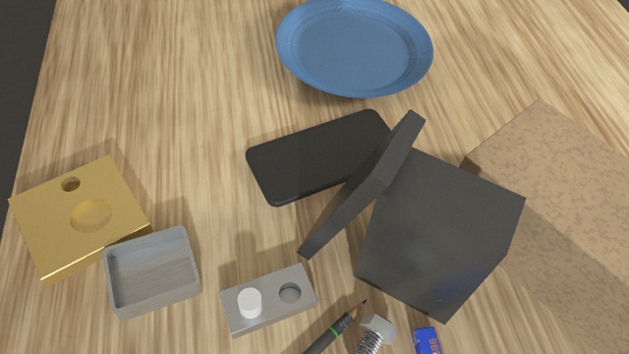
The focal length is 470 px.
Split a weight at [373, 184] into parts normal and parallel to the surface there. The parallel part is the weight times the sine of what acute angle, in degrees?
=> About 90 degrees.
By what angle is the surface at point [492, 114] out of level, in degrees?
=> About 0 degrees.
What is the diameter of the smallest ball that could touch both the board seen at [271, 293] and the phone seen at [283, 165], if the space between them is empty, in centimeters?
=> About 6.5 centimetres.
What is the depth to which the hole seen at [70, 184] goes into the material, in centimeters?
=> About 1.3 centimetres.
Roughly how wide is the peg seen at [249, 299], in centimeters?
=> About 1.8 centimetres.
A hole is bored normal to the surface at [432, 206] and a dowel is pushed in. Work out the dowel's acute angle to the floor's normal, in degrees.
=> About 0 degrees.
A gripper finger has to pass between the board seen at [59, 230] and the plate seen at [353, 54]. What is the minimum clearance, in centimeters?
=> About 20.9 centimetres.
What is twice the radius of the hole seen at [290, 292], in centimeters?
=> About 1.8 centimetres.
